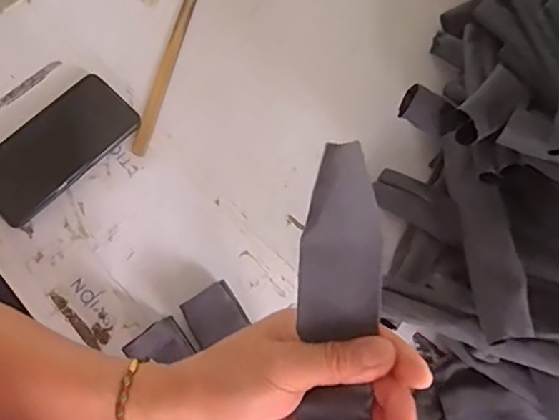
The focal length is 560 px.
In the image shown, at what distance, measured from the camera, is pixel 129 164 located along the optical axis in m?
0.537

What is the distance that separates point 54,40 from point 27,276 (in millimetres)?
253

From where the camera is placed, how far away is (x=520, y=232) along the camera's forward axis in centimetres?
49.8

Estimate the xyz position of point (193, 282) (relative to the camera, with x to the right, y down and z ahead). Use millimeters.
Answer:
(-84, 67, 515)

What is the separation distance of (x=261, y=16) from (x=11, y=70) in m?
0.273

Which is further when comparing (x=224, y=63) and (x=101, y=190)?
(x=224, y=63)

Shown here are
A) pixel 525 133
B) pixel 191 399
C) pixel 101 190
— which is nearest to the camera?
pixel 191 399

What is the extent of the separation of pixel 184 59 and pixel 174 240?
0.634ft

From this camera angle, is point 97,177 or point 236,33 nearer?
point 97,177

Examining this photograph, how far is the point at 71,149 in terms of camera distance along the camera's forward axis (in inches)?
20.51

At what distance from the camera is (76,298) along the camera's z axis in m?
0.490

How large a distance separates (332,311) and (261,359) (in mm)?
46

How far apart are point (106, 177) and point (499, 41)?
14.99 inches

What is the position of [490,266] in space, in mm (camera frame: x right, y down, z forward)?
(156, 43, 477)

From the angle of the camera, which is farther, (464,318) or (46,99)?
(46,99)

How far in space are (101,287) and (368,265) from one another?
11.20 inches

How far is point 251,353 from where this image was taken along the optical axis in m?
0.305

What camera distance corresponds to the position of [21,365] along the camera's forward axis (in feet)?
1.028

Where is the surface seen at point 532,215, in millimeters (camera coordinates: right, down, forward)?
(192, 4, 494)

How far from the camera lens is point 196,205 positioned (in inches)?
21.21

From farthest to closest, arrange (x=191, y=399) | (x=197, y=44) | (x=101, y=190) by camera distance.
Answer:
(x=197, y=44)
(x=101, y=190)
(x=191, y=399)

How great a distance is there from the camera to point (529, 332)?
0.460 m

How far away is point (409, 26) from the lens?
0.628m
